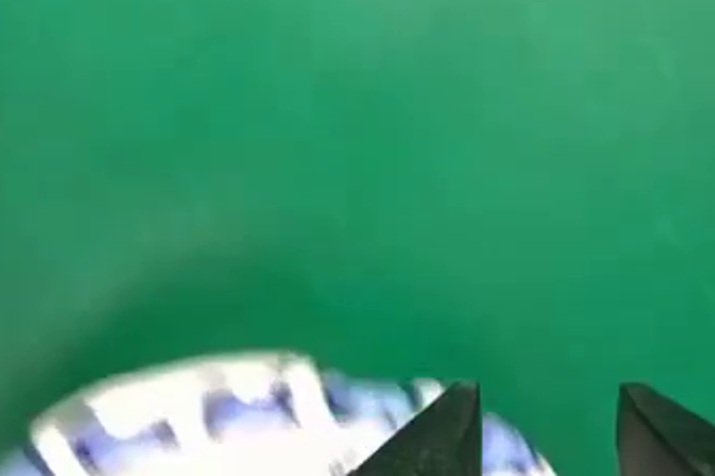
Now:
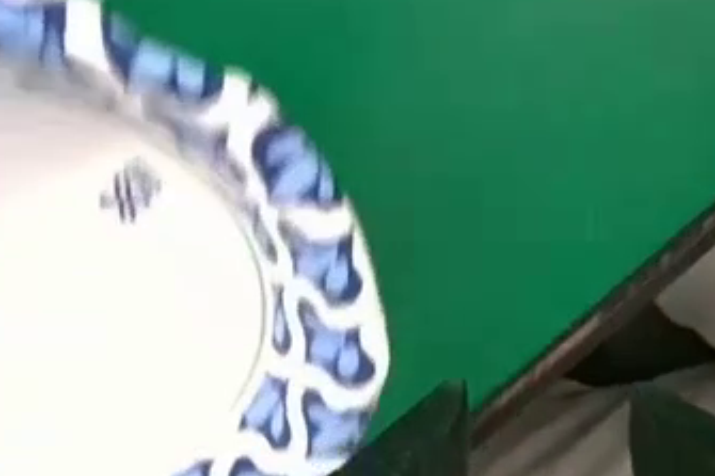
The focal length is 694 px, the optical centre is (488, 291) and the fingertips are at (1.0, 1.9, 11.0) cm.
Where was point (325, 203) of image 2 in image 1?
[527, 472]
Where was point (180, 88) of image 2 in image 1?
[391, 417]
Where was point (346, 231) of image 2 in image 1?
out of view
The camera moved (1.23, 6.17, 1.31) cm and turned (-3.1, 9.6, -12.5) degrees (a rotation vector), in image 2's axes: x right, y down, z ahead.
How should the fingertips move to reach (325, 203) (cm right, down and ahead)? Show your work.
Same point in image 1: (527, 472)
Lens distortion: small
With the camera's turn undone = (527, 472) rotated by (3.1, -9.6, 12.5) degrees = (375, 426)
Parallax in y = 426 - 203 = 223 px
Pixels from centre = 426 - 291 = 135 px
Depth = (focal length · move down - pixels from centre · move ahead) / parallax = (694 · 6.17 - 135 · 1.31) / 223 = (4281.98 - 176.85) / 223 = 4105.13 / 223 = 18.4 cm
Right of the camera = (x - centre x) · depth / focal length = (325 - 488) · 18.4 / 694 = -4.3 cm
Down from the camera = (y - centre y) · depth / focal length = (203 - 291) · 18.4 / 694 = -2.3 cm
Offset = (right, down, depth) - fingertips = (-4.3, -2.3, 18.4) - (1.0, 1.9, 11.0) = (-5.3, -4.2, 7.4) cm
Between the fingers? no
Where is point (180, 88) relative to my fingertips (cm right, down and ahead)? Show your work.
Same point in image 1: (391, 417)
Lens distortion: small
With the camera's turn undone = (391, 417) rotated by (3.1, -9.6, 12.5) degrees = (248, 346)
Parallax in y = 346 - 88 = 258 px
Pixels from centre = 346 - 291 = 55 px
Depth = (focal length · move down - pixels from centre · move ahead) / parallax = (694 · 6.17 - 55 · 1.31) / 258 = (4281.98 - 72.05) / 258 = 4209.93 / 258 = 16.3 cm
Right of the camera = (x - centre x) · depth / focal length = (180 - 488) · 16.3 / 694 = -7.2 cm
Down from the camera = (y - centre y) · depth / focal length = (88 - 291) · 16.3 / 694 = -4.8 cm
Offset = (right, down, depth) - fingertips = (-7.2, -4.8, 16.3) - (1.0, 1.9, 11.0) = (-8.2, -6.7, 5.3) cm
Between the fingers? no
